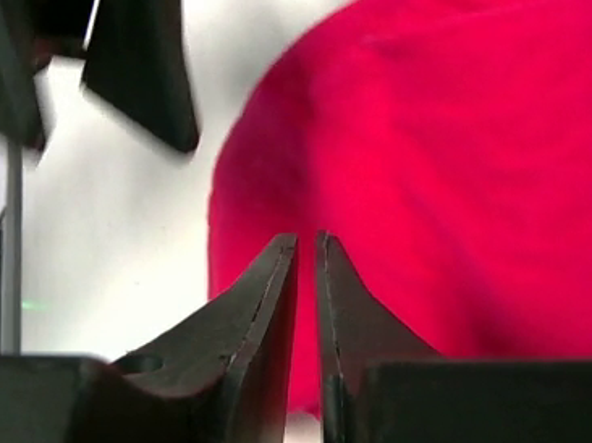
point <228, 382> z distance from camera: 6.8 cm
point <34, 0> z distance from camera: 23.6 cm
point <194, 54> z distance from camera: 46.6 cm
point <46, 248> z distance from camera: 61.5 cm
